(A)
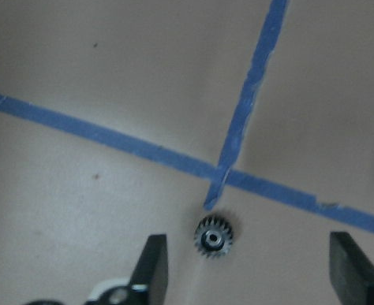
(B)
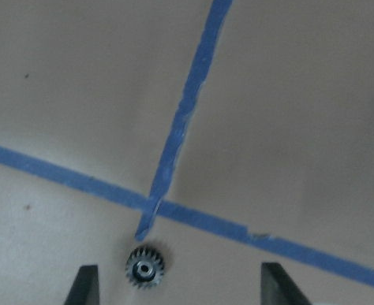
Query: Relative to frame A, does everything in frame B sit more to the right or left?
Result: left
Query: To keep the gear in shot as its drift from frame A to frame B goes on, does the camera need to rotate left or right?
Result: left
